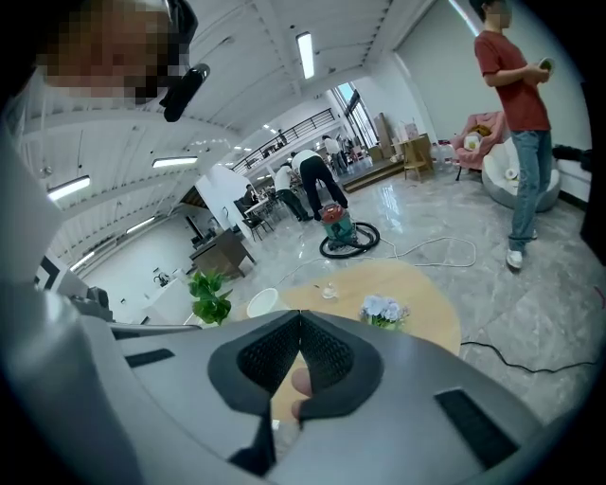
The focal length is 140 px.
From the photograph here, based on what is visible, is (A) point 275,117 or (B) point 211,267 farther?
(A) point 275,117

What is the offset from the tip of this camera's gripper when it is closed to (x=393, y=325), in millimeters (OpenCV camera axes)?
(215, 139, 157)

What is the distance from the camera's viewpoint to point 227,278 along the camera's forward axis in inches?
96.98

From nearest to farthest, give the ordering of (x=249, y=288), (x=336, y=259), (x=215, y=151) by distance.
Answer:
1. (x=336, y=259)
2. (x=249, y=288)
3. (x=215, y=151)

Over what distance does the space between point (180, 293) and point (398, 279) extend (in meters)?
3.338

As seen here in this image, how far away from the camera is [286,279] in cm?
155.1

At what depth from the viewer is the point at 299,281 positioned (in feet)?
4.631

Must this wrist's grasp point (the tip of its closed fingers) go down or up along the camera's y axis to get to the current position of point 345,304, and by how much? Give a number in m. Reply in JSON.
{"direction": "down", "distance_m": 0.162}

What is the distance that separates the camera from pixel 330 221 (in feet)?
4.611

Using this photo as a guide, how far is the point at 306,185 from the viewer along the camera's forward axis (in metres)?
2.200

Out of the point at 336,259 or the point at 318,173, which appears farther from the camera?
the point at 318,173

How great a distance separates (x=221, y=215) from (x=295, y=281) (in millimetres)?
4468

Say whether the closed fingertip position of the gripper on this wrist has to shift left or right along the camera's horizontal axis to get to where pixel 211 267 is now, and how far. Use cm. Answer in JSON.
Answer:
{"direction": "left", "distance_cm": 149.8}

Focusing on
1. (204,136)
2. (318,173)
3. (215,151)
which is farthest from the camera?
(215,151)

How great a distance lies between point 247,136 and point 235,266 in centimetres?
347.4

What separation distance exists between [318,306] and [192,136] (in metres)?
3.796

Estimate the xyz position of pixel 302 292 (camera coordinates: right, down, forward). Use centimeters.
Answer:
(0.4, 22.4, 59.9)

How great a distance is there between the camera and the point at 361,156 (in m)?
5.686

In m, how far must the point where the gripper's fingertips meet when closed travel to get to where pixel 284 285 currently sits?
1.446

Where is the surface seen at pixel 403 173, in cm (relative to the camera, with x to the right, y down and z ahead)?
(218.7, -142.8, 251.5)

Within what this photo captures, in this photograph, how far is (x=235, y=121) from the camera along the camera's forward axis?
2.627 m

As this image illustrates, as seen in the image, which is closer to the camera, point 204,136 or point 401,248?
point 401,248

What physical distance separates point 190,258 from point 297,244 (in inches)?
74.43

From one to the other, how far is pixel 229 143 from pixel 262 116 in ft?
3.883

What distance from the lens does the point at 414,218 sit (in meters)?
1.284

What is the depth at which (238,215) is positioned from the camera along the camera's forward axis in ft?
14.749

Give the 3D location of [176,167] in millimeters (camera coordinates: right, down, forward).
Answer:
(-3288, -1932, 2799)
